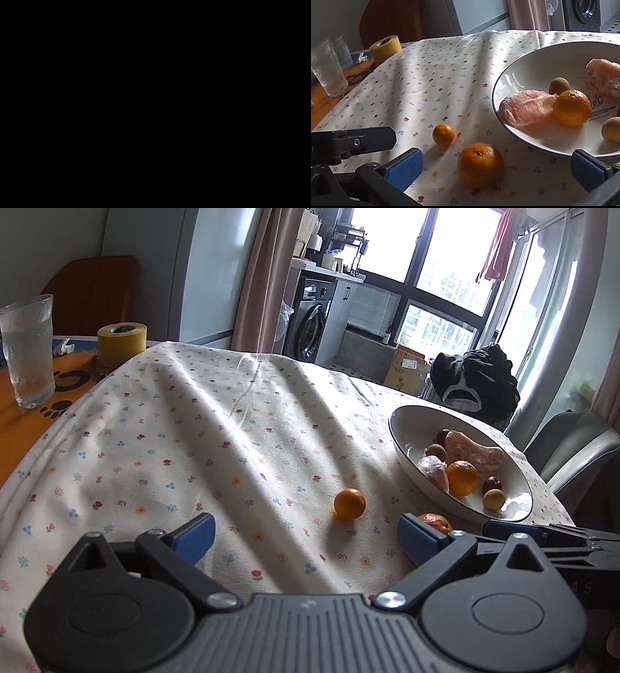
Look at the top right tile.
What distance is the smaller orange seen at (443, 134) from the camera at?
0.253 m
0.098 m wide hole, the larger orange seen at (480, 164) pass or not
yes
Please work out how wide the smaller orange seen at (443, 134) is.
0.025 m
